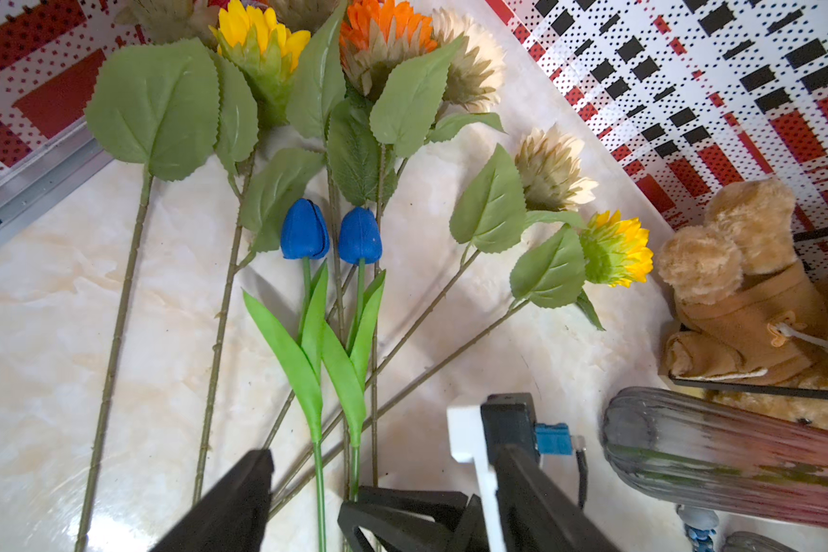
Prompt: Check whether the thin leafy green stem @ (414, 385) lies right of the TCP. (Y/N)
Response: Y

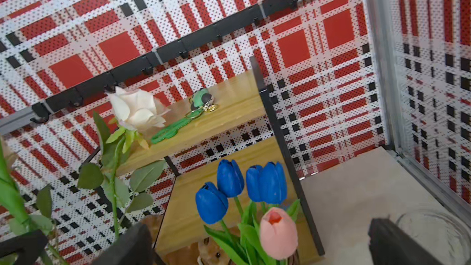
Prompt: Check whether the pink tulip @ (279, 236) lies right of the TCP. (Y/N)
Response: Y

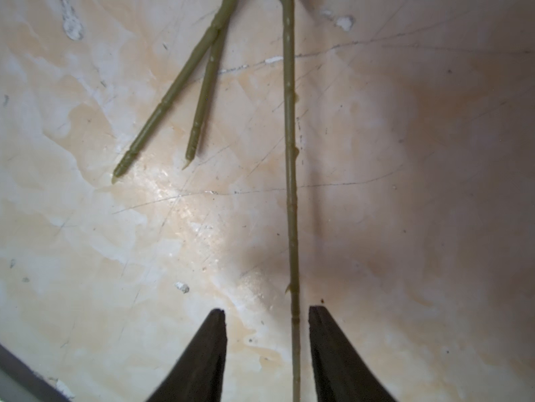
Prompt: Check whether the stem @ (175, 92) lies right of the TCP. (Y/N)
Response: N

